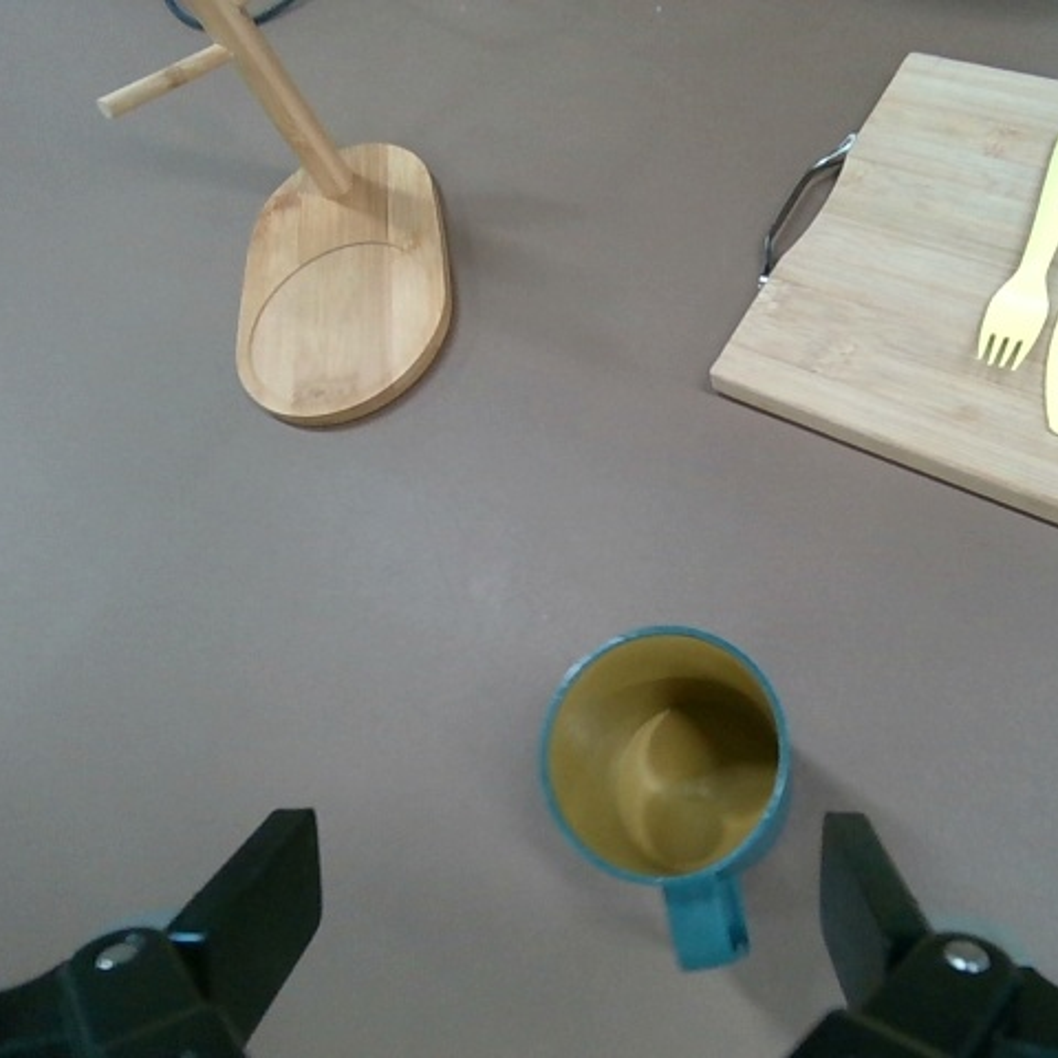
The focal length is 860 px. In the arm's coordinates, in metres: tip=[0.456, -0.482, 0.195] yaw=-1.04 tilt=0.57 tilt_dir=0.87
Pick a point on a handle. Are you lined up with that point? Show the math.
Handle: pixel (702, 909)
Spot straight below the gripper: (672, 893)
Error right in the picture ≈ 0.009 m
Error up in the picture ≈ -0.004 m
Picture right, in the arm's axes = (cos(yaw), sin(yaw)) = (cos(-1.04), sin(-1.04)) = (0.506, -0.862)
Picture up, in the arm's axes = (-sin(yaw), cos(yaw)) = (0.862, 0.506)
Move = error right × picture right + error up × picture up = 0.009 × (0.506, -0.862) + (-0.004) × (0.862, 0.506) = (0.001, -0.010) m
Goal = tip + move = (0.456, -0.482) + (0.001, -0.010) = (0.457, -0.492) m
Distance to move = √(0.001² + (-0.010)²) = 0.010 m
Lined up (within 0.02 m)? 0.010 < 0.02, so yes
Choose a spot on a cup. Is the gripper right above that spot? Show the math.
Cup: pixel (664, 759)
Spot straight below the gripper: (672, 893)
Error right in the picture ≈ -0.016 m
Error up in the picture ≈ 0.059 m
Picture right, in the arm's axes = (cos(yaw), sin(yaw)) = (cos(-1.04), sin(-1.04)) = (0.506, -0.862)
Picture up, in the arm's axes = (-sin(yaw), cos(yaw)) = (0.862, 0.506)
Move = error right × picture right + error up × picture up = -0.016 × (0.506, -0.862) + 0.059 × (0.862, 0.506) = (0.043, 0.044) m
Goal = tip + move = (0.456, -0.482) + (0.043, 0.044) = (0.499, -0.438) m
Distance to move = √(0.043² + 0.044²) = 0.062 m
Lined up (within 0.02 m)? 0.062 ≥ 0.02, so no
